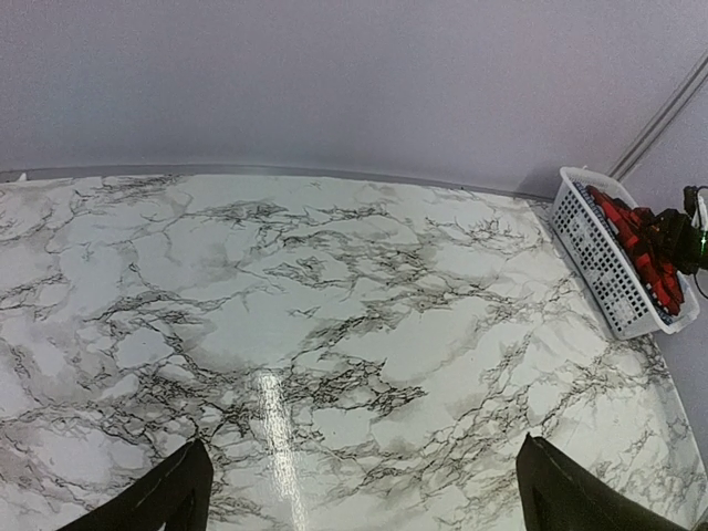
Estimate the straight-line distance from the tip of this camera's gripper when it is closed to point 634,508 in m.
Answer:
0.069

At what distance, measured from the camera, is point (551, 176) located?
0.679 metres

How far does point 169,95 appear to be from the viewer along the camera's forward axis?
0.378m

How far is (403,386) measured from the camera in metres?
0.376

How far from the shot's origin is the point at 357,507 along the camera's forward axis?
29.0 centimetres

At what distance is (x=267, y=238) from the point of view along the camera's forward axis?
16.93 inches

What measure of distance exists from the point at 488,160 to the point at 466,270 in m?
0.232

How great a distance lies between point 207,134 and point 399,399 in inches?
15.83

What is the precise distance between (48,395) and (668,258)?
842 millimetres

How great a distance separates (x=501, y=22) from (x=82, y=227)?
22.72 inches

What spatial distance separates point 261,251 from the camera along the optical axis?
416 millimetres

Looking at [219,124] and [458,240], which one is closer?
[219,124]

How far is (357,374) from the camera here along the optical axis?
1.206 feet

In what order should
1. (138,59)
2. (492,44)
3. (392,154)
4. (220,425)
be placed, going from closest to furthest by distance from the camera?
1. (220,425)
2. (138,59)
3. (492,44)
4. (392,154)

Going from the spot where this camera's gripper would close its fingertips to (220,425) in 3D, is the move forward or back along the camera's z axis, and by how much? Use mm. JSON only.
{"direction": "forward", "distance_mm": 204}

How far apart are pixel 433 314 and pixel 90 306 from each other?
15.16 inches

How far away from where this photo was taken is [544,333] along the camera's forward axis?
48.4cm

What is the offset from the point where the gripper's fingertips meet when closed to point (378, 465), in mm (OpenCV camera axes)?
(16, 127, 226)

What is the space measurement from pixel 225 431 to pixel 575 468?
0.979 ft

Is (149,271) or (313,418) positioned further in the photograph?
(149,271)

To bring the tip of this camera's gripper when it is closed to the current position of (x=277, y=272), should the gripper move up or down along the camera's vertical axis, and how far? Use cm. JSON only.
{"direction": "up", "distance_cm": 5.3}

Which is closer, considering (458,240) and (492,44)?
(492,44)

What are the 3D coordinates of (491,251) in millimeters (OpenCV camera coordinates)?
(199, -32, 544)

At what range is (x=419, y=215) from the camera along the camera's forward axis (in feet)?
1.766

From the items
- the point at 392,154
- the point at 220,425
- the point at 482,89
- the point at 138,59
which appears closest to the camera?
the point at 220,425

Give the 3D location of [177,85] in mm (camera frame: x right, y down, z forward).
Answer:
(-219, -223, 370)

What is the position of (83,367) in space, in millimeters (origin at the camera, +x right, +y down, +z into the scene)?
(-261, 89, 277)
